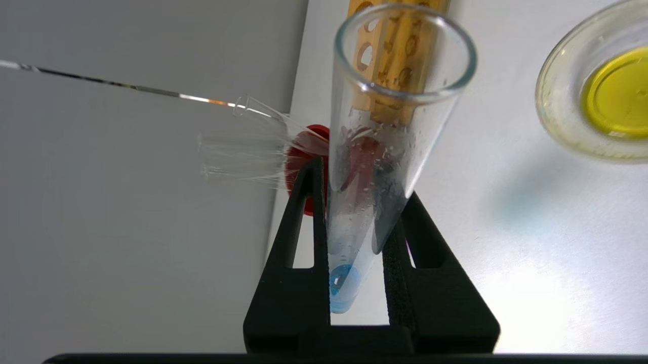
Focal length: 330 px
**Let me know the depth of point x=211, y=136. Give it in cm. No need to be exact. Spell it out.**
Forty-two centimetres

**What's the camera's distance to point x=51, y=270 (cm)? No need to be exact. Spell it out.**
Thirty-four centimetres

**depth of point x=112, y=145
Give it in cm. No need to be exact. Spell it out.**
Thirty-five centimetres

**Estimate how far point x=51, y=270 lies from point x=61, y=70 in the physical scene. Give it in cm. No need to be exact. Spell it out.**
Twenty-one centimetres

